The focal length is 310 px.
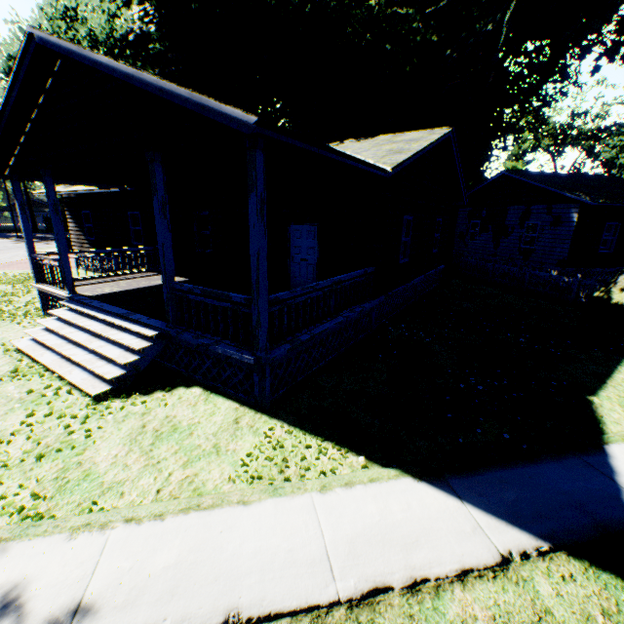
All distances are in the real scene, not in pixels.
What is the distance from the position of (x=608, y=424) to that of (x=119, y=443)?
325 inches

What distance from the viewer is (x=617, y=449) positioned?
15.6 feet

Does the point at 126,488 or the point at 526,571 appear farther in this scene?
the point at 126,488

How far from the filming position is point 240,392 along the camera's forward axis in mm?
6008

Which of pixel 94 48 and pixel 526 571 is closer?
pixel 526 571

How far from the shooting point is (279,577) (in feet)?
9.73

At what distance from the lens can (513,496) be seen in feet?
12.8

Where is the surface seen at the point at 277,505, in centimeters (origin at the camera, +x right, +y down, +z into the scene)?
(-41, 230, 371)

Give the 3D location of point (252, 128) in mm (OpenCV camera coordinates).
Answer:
(-724, -2218, 3766)

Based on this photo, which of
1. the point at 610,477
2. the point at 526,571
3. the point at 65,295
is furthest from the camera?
the point at 65,295

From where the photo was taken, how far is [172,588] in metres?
2.86

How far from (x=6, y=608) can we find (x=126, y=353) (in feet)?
14.5

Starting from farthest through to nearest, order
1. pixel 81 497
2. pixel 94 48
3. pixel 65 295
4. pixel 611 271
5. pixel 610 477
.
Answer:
pixel 611 271
pixel 94 48
pixel 65 295
pixel 610 477
pixel 81 497

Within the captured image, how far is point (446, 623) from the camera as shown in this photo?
2648mm

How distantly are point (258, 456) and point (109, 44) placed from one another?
70.3 feet

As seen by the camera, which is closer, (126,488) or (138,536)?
(138,536)

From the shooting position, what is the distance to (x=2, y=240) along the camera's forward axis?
126 feet

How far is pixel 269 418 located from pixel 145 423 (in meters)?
2.07

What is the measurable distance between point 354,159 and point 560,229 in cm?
1765

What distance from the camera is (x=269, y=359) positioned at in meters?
5.39

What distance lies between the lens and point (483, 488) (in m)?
4.01

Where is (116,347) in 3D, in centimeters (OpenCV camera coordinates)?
(-429, 78, 684)

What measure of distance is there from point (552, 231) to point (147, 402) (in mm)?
21636
